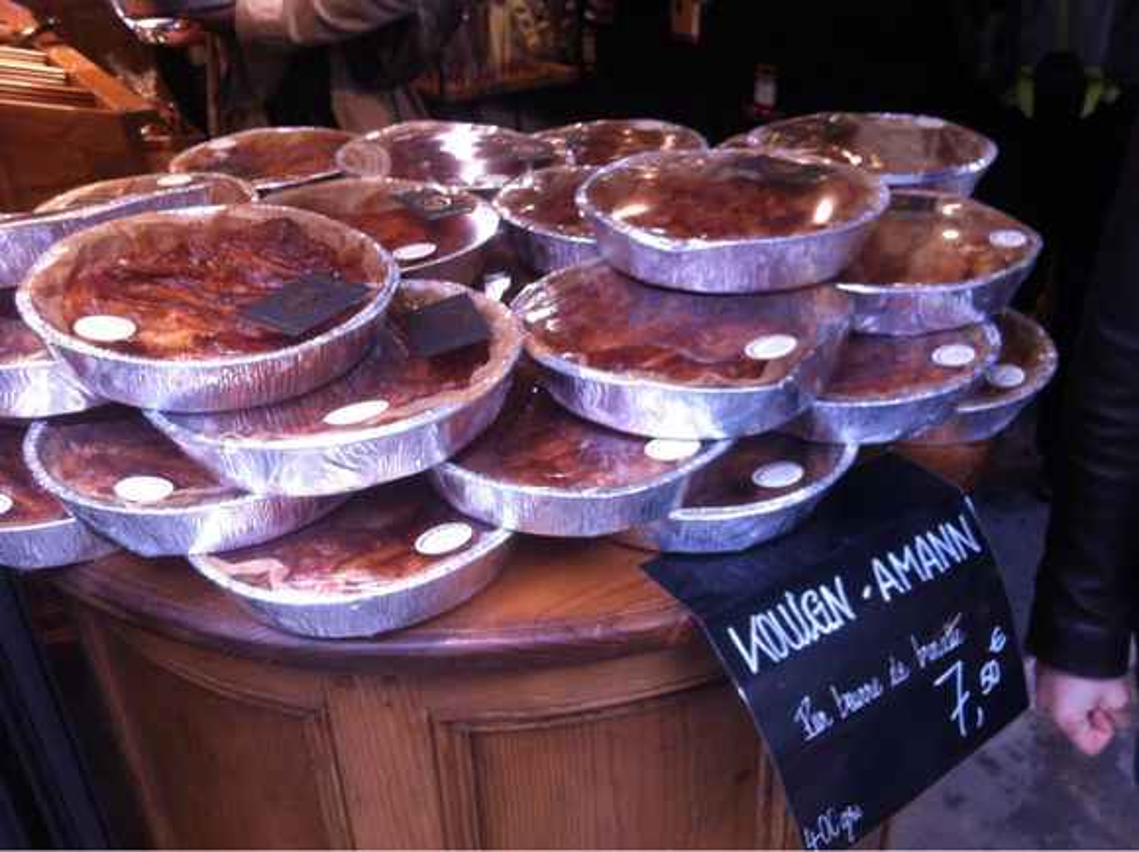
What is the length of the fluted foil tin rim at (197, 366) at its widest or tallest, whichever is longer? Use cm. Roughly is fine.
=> 19 centimeters
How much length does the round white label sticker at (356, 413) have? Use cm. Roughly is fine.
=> 4 centimeters
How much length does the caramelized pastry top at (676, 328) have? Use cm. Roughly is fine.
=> 19 centimeters
